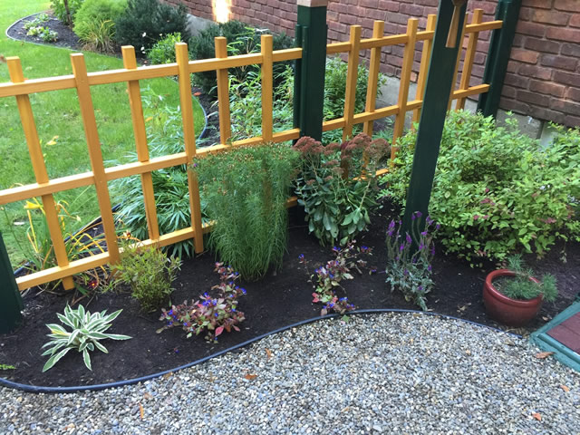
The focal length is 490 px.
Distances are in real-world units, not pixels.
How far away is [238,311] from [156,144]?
2.11 m

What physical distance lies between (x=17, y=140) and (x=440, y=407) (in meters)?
4.93

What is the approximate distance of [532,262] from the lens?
345 cm

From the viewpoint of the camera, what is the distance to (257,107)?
4.92 m

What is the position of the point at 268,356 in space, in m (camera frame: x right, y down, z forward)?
(-0.11, 0.75, 2.66)

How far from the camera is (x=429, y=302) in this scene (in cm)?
307

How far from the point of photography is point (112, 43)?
8.74m

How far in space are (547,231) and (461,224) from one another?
22.5 inches

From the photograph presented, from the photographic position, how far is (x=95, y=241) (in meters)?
3.29

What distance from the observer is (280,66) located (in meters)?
6.04

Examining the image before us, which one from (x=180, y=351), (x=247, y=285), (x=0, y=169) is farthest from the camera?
(x=0, y=169)

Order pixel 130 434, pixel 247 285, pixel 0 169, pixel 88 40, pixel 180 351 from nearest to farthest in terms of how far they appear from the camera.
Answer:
1. pixel 130 434
2. pixel 180 351
3. pixel 247 285
4. pixel 0 169
5. pixel 88 40

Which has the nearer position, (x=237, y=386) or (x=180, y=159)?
(x=237, y=386)

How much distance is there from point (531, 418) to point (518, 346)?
1.64 ft

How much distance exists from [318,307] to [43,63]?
268 inches

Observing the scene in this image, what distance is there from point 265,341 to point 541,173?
2.09 metres

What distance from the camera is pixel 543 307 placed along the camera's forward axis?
306 centimetres

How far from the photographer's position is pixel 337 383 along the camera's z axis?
250cm

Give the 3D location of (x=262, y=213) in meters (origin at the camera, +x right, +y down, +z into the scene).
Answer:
(-0.17, -0.02, 2.95)

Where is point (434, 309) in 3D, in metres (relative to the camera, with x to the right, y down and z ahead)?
(0.88, 0.56, 3.02)

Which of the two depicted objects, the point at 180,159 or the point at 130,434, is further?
the point at 180,159

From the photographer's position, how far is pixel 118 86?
6.91 m

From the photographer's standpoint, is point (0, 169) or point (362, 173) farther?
point (0, 169)
